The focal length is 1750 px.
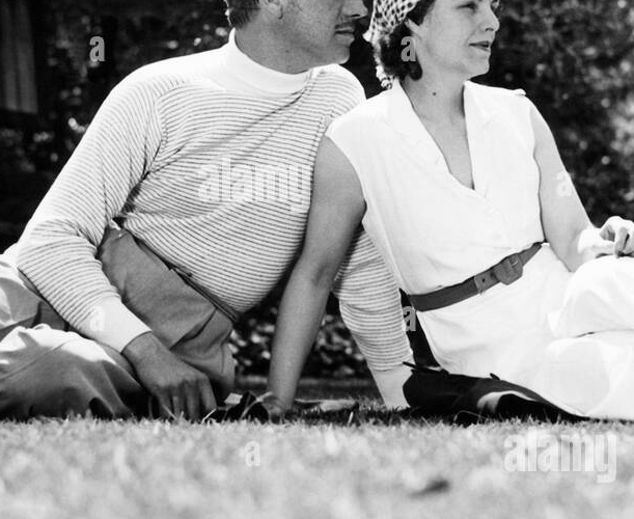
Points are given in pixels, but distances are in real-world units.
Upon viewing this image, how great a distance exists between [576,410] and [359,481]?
1786 millimetres

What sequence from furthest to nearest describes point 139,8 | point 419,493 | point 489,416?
point 139,8 > point 489,416 > point 419,493

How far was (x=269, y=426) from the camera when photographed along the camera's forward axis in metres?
4.90

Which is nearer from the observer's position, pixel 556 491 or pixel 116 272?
pixel 556 491

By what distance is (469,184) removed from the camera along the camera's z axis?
5.76 metres

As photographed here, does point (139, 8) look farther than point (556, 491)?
Yes

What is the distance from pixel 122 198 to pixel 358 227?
2.68 feet

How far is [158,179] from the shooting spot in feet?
19.1

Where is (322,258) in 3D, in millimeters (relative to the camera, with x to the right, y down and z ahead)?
(17, -2, 5743)

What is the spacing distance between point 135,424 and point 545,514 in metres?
1.84

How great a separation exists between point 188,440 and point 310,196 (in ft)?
5.49

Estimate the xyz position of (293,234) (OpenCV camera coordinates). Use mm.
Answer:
(-80, -85, 5867)

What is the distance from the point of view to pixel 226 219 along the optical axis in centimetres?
579

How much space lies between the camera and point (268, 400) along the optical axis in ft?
17.9

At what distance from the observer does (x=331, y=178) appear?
5.73 m

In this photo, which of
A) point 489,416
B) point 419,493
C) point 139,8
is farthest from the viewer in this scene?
point 139,8

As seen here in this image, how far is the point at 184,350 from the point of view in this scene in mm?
5759

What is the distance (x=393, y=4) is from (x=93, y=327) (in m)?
1.47

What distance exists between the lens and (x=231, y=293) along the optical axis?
5.86 meters

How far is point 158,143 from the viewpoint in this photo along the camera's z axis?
19.1ft

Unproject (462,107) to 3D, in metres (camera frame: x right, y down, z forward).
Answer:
(0.49, -0.51, 5.92)

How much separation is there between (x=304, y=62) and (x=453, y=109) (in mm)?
530

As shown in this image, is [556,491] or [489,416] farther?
[489,416]
